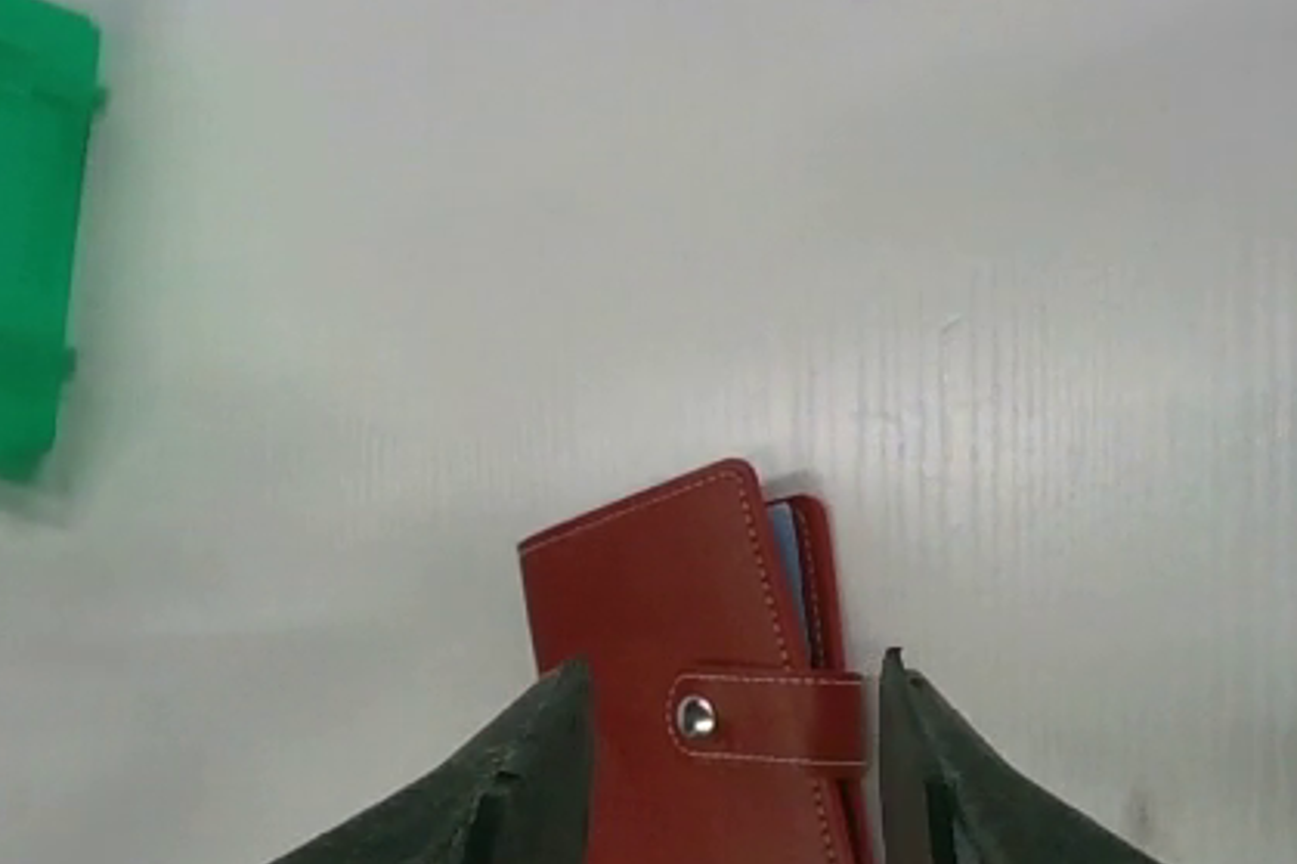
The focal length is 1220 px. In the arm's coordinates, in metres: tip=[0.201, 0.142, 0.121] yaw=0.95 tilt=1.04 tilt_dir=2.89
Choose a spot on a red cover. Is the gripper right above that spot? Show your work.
Red cover: pixel (728, 837)
Spot straight below the gripper: (1032, 670)
Error right in the picture ≈ -0.061 m
Error up in the picture ≈ -0.035 m
Picture right, in the arm's axes = (cos(yaw), sin(yaw)) = (cos(0.95), sin(0.95)) = (0.582, 0.813)
Picture up, in the arm's axes = (-sin(yaw), cos(yaw)) = (-0.813, 0.582)
Move = error right × picture right + error up × picture up = -0.061 × (0.582, 0.813) + (-0.035) × (-0.813, 0.582) = (-0.007, -0.070) m
Target = tip + move = (0.201, 0.142) + (-0.007, -0.070) = (0.194, 0.072) m
Distance to move = √((-0.007)² + (-0.070)²) = 0.070 m
Lined up (within 0.02 m)? 0.070 ≥ 0.02, so no
